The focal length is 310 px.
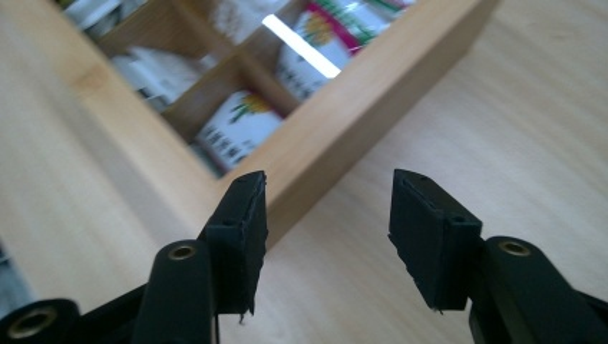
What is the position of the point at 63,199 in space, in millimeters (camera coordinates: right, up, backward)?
(-187, -22, -241)

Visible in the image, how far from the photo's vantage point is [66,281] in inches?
8.80

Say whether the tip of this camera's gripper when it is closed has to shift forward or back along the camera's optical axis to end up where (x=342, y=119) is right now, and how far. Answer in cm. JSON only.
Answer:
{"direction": "forward", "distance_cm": 3.1}

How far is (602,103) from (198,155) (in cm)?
28.1

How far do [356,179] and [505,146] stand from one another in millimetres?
108

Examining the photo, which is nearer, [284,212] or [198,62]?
[284,212]

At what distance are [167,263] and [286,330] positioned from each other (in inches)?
6.37

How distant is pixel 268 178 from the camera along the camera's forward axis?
5.53 inches

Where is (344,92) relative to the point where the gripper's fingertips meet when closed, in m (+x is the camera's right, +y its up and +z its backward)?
(0.011, 0.044, -0.035)

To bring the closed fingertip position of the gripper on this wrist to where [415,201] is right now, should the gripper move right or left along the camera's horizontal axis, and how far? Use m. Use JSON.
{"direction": "right", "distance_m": 0.021}

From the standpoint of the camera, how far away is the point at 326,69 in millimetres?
179

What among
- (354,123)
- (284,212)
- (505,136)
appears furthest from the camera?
(505,136)

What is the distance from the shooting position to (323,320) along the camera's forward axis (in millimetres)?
201

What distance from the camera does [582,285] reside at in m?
0.192

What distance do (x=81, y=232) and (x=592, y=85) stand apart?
394mm

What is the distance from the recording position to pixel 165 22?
0.201 metres

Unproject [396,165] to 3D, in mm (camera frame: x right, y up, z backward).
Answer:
(67, 4, -224)

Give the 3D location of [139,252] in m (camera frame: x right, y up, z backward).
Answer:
(-0.118, -0.059, -0.224)

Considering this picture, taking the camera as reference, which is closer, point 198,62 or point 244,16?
point 244,16

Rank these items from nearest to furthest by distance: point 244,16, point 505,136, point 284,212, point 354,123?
1. point 354,123
2. point 284,212
3. point 244,16
4. point 505,136

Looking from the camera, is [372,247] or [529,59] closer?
[372,247]

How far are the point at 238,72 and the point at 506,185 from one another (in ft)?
0.632

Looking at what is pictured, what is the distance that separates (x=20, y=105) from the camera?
27.1cm

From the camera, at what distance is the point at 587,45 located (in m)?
0.235

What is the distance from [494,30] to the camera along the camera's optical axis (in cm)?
24.6

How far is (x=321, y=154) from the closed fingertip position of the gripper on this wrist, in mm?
33

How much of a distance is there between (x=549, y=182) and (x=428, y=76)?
0.369ft
